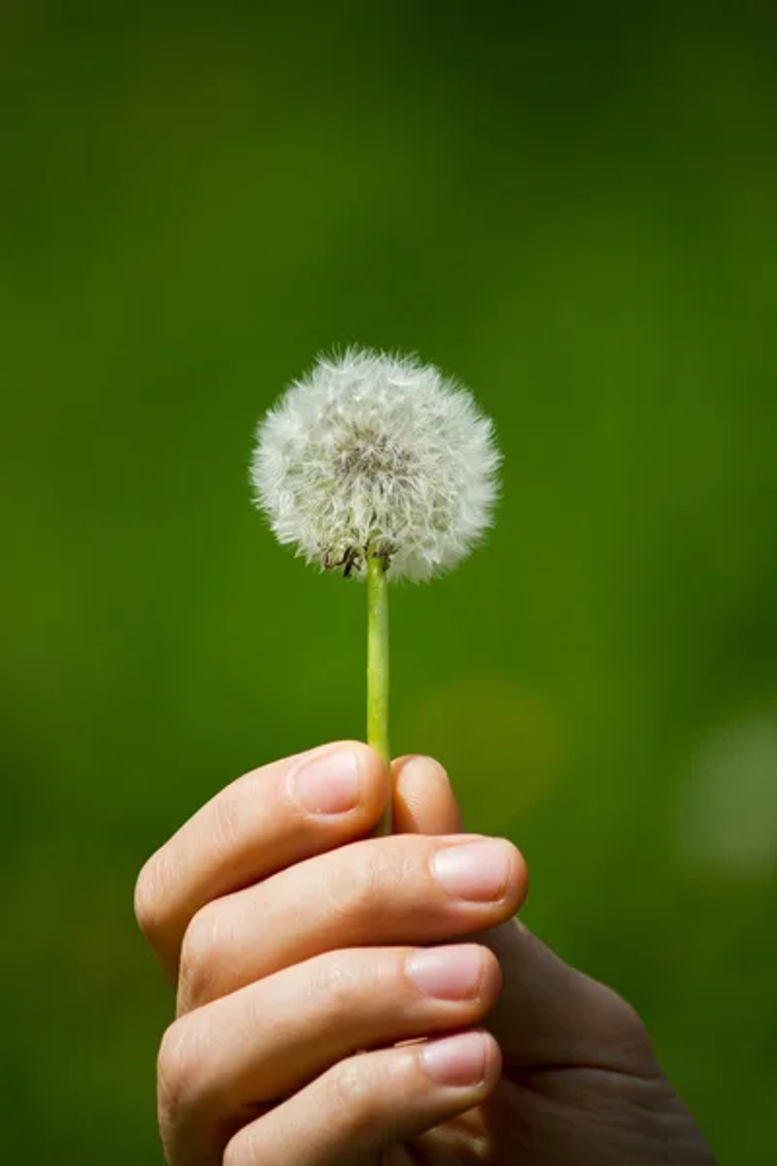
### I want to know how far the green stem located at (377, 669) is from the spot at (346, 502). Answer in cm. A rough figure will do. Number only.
4

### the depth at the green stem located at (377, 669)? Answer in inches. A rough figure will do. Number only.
10

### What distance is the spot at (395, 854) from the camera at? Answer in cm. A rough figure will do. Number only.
28

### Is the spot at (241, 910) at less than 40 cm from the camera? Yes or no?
yes

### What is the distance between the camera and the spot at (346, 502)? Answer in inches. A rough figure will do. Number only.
11

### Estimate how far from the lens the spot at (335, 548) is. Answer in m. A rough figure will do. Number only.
0.28

